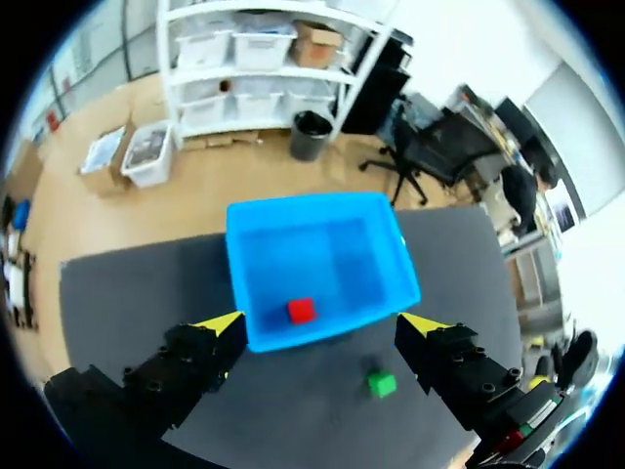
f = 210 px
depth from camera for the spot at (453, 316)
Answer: 34.6 cm.
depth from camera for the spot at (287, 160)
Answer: 127.2 cm.
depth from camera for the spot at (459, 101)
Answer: 154.6 cm.
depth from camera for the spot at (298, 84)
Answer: 107.7 cm.
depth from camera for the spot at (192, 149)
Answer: 109.7 cm.
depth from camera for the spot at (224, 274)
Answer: 26.1 cm.
